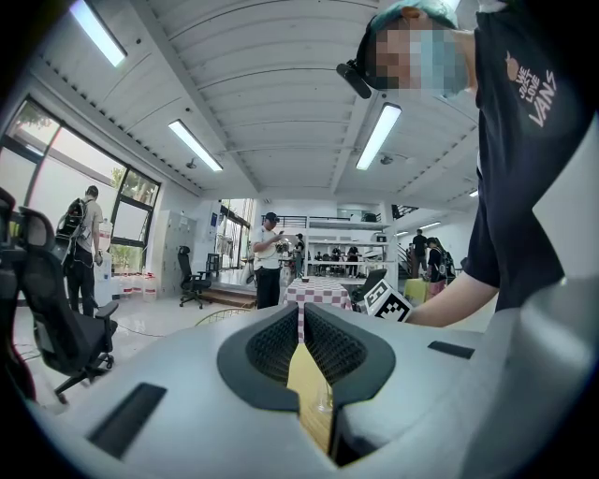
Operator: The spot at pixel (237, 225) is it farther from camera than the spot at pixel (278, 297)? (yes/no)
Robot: Yes
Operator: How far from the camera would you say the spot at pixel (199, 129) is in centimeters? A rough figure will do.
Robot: 171 centimeters
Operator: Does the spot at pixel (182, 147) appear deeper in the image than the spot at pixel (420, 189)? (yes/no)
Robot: No
